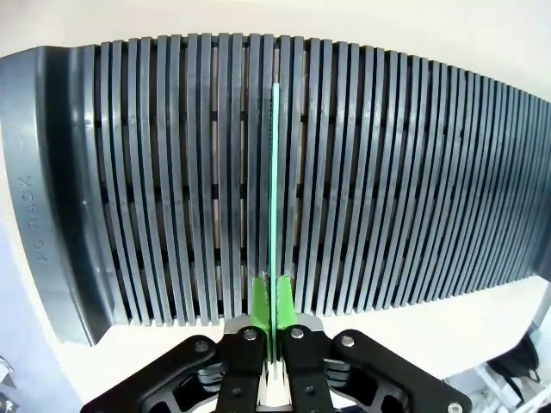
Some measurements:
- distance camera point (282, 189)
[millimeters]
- Around 171 millimeters.
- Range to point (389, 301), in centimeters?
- Somewhere near 21 centimeters.
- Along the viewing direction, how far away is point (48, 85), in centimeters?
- 11 centimeters from the camera.
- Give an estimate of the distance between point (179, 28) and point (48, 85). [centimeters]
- Roughly 8 centimeters.
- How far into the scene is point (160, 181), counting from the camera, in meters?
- Point (160, 181) sits about 0.16 meters away.
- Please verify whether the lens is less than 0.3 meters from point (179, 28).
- Yes
